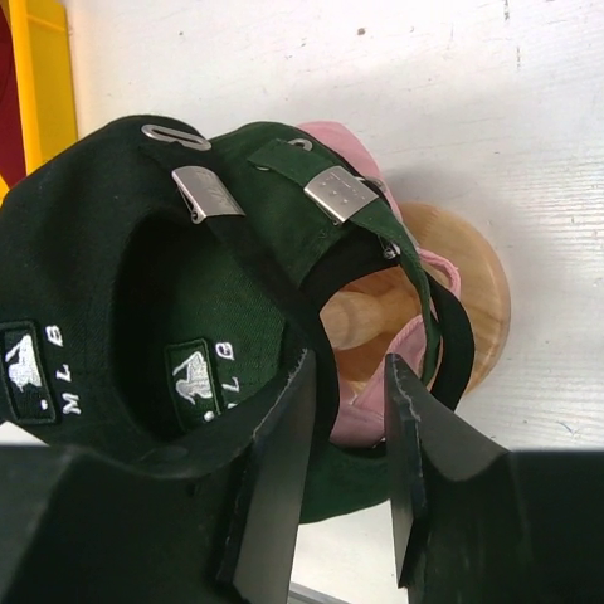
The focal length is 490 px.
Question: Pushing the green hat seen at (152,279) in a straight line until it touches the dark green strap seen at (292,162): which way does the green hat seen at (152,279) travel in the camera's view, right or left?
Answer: Right

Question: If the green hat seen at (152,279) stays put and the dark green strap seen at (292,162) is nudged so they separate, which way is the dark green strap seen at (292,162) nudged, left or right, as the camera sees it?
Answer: Right

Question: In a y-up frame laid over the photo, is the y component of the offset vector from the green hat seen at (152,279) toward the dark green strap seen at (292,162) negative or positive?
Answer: Positive

